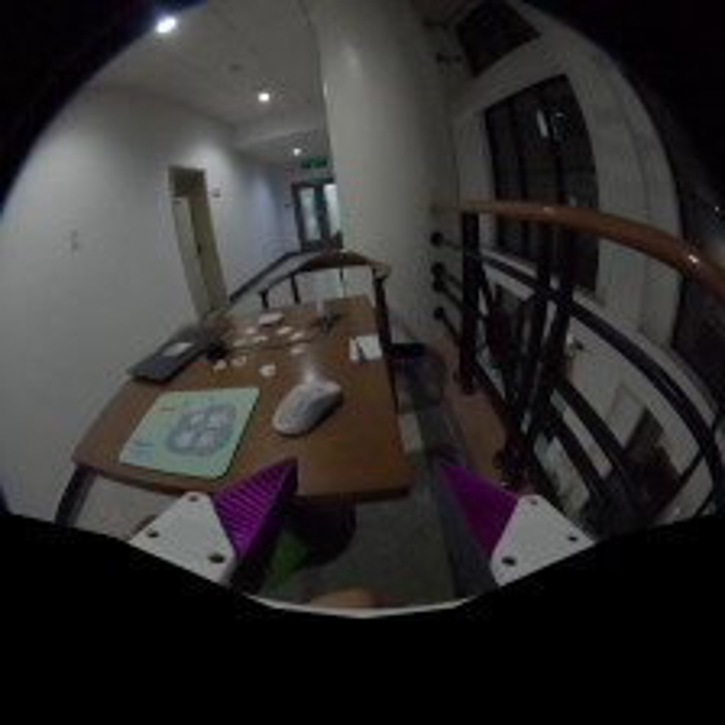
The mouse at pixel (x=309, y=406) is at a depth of 0.40 m.
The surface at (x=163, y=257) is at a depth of 2.22 m.
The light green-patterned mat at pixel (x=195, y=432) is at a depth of 0.40 m.
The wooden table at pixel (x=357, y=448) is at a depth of 0.36 m.
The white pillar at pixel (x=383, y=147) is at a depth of 1.28 m.
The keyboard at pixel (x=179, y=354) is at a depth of 0.67 m.
